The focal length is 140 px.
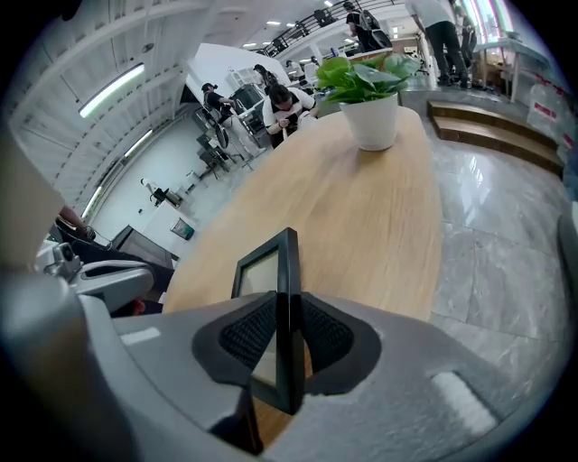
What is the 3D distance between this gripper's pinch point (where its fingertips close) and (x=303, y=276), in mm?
51

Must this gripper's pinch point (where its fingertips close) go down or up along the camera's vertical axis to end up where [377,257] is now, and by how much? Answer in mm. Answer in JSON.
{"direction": "up", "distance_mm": 21}

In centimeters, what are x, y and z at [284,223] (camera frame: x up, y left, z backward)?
(0.4, 0.8, -22.2)

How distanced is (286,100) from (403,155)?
120.1 centimetres

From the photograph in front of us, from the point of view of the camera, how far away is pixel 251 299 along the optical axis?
0.086 m

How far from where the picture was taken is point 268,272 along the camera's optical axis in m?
0.135

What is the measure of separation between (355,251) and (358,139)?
22.3cm

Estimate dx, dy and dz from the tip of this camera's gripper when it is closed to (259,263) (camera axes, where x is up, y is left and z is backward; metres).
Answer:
(0.010, 0.026, -0.043)

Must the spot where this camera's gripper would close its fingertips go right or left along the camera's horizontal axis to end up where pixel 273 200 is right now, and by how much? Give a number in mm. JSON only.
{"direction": "left", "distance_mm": 26}

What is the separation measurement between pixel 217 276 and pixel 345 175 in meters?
0.295

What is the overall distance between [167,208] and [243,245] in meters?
2.677

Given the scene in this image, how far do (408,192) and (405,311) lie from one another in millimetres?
142

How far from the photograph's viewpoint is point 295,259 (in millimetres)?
126

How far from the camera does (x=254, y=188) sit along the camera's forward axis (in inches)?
14.66

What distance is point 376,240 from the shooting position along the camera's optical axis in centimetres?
13.2

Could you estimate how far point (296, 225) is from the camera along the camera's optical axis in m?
0.206

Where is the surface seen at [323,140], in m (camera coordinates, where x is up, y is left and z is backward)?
(0.252, -0.102, -0.356)

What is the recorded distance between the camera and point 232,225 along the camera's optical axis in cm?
30.9

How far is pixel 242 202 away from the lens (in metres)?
0.353

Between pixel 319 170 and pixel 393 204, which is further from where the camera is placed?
pixel 319 170

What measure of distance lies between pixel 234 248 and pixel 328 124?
52.8 centimetres

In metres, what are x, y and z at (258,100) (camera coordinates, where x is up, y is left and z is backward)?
(2.587, 0.625, -2.178)

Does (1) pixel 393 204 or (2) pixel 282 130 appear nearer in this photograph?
(1) pixel 393 204

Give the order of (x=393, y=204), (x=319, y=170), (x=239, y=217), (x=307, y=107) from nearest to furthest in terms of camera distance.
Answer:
(x=393, y=204)
(x=319, y=170)
(x=239, y=217)
(x=307, y=107)

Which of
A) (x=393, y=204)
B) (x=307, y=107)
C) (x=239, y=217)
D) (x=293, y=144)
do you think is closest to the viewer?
(x=393, y=204)

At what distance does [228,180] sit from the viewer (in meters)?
2.283
